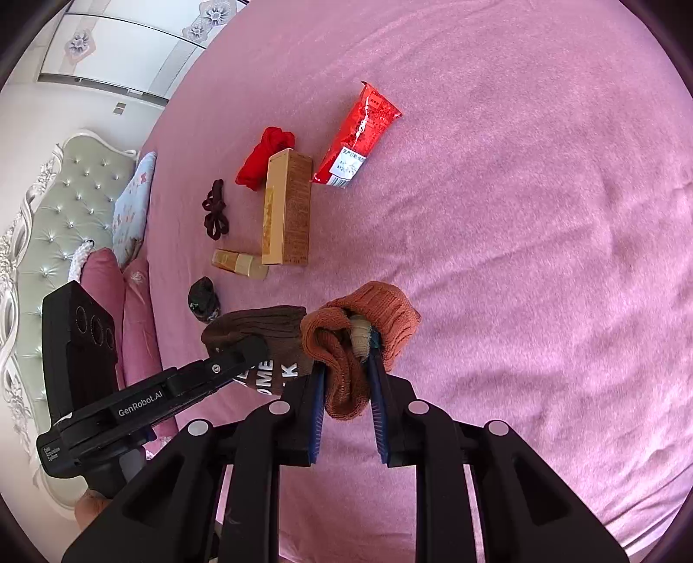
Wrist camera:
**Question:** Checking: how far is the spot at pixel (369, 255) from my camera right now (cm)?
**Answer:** I'd estimate 22.6 centimetres.

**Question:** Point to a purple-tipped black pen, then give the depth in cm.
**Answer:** I can't tell, because I don't see any purple-tipped black pen.

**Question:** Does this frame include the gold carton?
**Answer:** yes

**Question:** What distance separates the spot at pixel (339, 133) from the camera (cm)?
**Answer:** Approximately 20.6 centimetres.

